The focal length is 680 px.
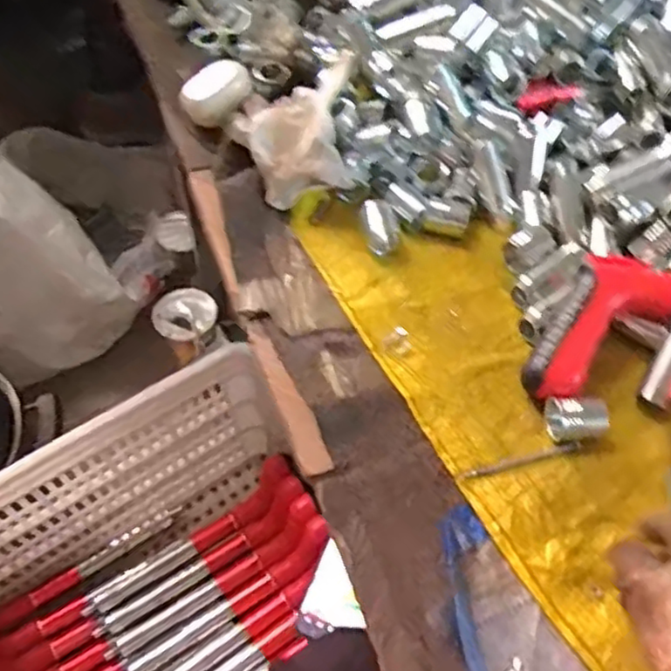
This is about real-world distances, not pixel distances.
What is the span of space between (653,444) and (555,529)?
10.2 cm

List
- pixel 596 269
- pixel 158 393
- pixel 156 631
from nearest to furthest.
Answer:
pixel 596 269 < pixel 158 393 < pixel 156 631

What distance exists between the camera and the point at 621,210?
53.7 centimetres

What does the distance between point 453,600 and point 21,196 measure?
931 mm

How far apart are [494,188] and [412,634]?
1.169 feet

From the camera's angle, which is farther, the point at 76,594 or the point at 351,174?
the point at 76,594

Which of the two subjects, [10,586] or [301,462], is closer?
[301,462]

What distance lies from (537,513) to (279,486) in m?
0.577

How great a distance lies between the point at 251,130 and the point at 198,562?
25.17 inches

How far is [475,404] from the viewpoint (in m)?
0.485

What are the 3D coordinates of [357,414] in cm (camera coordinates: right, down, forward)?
(1.5, 5.5, 47.0)

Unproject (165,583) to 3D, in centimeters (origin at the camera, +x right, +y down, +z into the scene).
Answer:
(-23.6, 34.5, 95.1)

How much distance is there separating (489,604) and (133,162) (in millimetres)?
1285

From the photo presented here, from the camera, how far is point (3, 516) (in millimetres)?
818

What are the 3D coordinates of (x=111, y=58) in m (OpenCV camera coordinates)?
(-0.417, -0.517, 1.318)

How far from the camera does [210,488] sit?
107.5 cm

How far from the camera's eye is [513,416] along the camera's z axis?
480mm

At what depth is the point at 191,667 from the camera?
2.912 ft

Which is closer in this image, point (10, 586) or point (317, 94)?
point (317, 94)

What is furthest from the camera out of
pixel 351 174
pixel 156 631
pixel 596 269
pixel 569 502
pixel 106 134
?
pixel 106 134

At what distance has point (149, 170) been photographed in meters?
1.435

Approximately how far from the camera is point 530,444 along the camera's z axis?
0.466 meters

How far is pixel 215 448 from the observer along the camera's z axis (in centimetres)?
102.0
